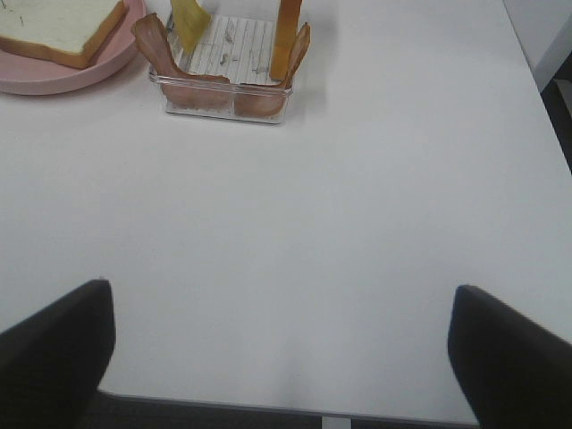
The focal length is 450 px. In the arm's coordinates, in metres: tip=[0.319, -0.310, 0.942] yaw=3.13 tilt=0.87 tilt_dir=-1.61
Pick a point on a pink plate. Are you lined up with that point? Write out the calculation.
Pink plate: pixel (30, 76)
Spot straight below the gripper: (269, 393)
Gap right in the picture ≈ -0.239 m
Gap up in the picture ≈ 0.292 m
Picture right, in the arm's axes = (cos(yaw), sin(yaw)) = (cos(3.13), sin(3.13)) = (-1.000, 0.012)
Picture up, in the arm's axes = (-sin(yaw), cos(yaw)) = (-0.012, -1.000)
Move = gap right × picture right + gap up × picture up = -0.239 × (-1.000, 0.012) + 0.292 × (-0.012, -1.000) = (0.235, -0.295) m
New position = tip + move = (0.319, -0.310) + (0.235, -0.295) = (0.554, -0.605) m
Distance to move = √(0.235² + (-0.295)²) = 0.377 m
Lined up (within 0.02 m)? 0.377 ≥ 0.02, so no
